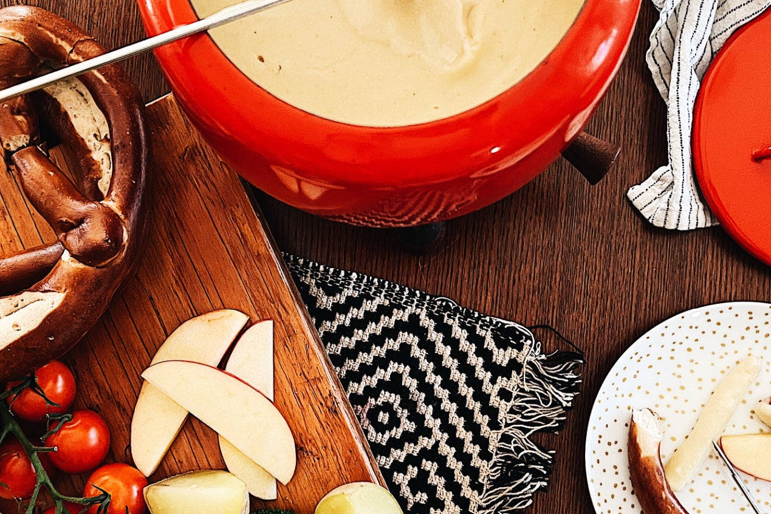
- What distance is there between the apple slice seen at (x=260, y=380) and the metal fondue fork seen at (x=160, y=39)? Answer in meters.
- 0.196 m.
- Who's closer to the camera, the metal fondue fork seen at (x=160, y=39) or the soft pretzel seen at (x=77, y=206)?
- The metal fondue fork.
- distance camera the apple slice seen at (x=260, y=380)
Answer in meters.
- 0.525 m.
- I need to know which is nearer the camera, the surface at (x=363, y=117) or the surface at (x=520, y=335).
- The surface at (x=363, y=117).
- How far away from the viewer does the surface at (x=515, y=354) sit? Answer in meters.
- 0.543 m.
- Tell me if the surface at (x=637, y=358) is nearer to the camera than 0.8 m.
- Yep.
